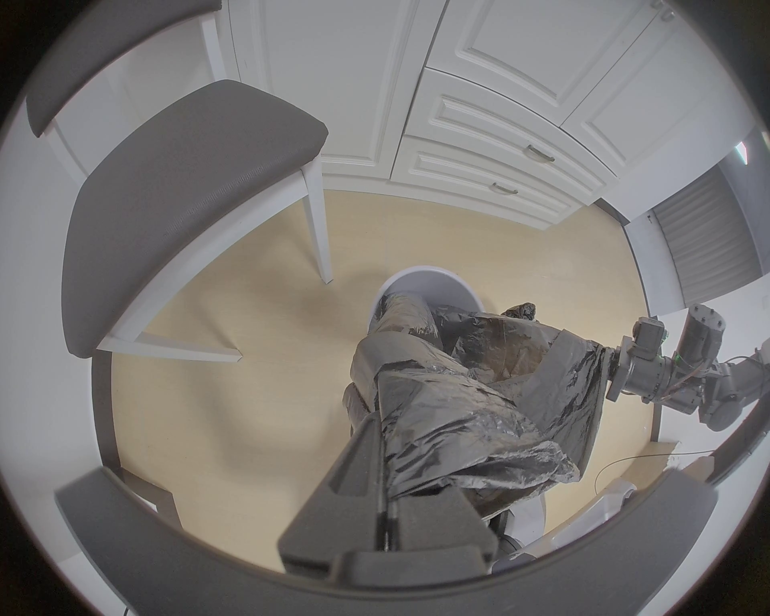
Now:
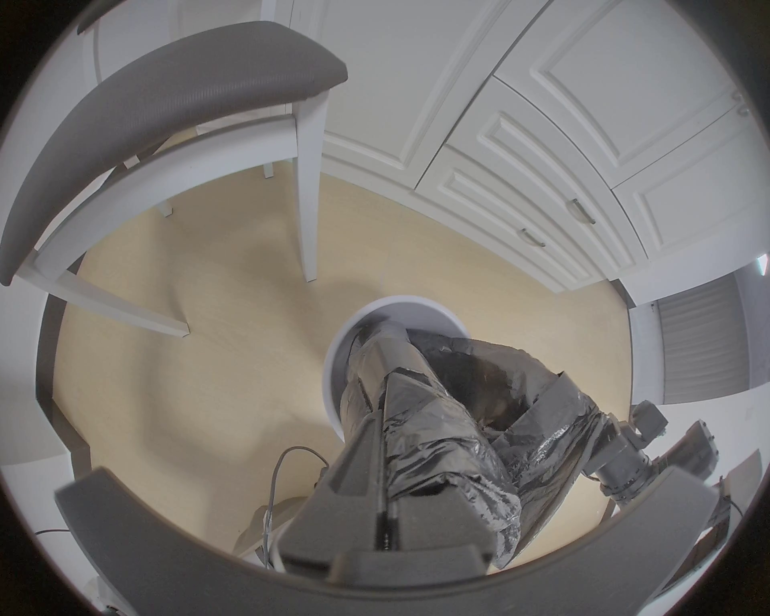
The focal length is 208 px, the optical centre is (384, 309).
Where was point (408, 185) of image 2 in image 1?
[384, 177]
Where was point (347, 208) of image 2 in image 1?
[338, 213]
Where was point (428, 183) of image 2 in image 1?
[400, 170]
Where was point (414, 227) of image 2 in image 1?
[399, 211]
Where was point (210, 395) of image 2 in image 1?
[275, 400]
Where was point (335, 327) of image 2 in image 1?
[360, 312]
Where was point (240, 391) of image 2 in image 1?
[300, 388]
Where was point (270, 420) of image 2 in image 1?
[331, 404]
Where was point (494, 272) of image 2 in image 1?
[480, 228]
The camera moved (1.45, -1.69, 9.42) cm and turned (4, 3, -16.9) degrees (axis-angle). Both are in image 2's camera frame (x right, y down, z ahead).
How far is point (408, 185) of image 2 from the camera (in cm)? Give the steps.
Match in image 1: (384, 177)
Lens distortion: too large to triangulate
Depth ≈ 54.4 cm
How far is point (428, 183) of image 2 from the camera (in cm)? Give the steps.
Match in image 1: (400, 170)
Lens distortion: too large to triangulate
Depth ≈ 51.4 cm
